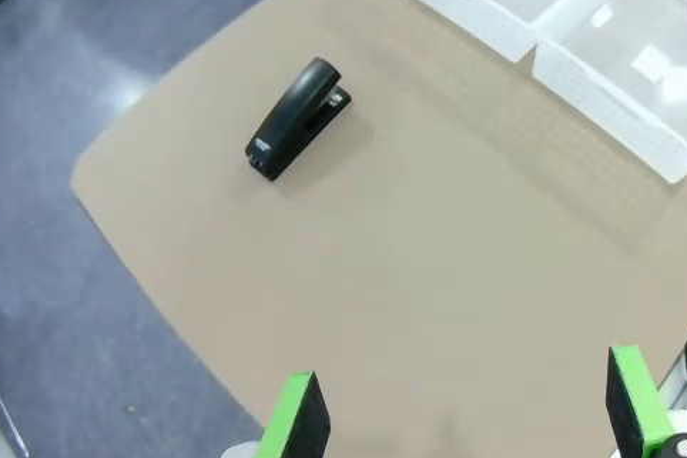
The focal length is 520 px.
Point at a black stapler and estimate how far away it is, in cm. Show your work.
Position in the image: (298, 119)
Opposite edges: (251, 164), (338, 73)
Apparent size = √((338 − 251)² + (164 − 73)²) = 126 px
True size ≈ 11.7 cm
Distance from the camera = focal length × true size / apparent size = 520 × 11.7 / 126 = 48.3 cm
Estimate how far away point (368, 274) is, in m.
0.458
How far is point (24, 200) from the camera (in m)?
1.450
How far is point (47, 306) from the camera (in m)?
1.325
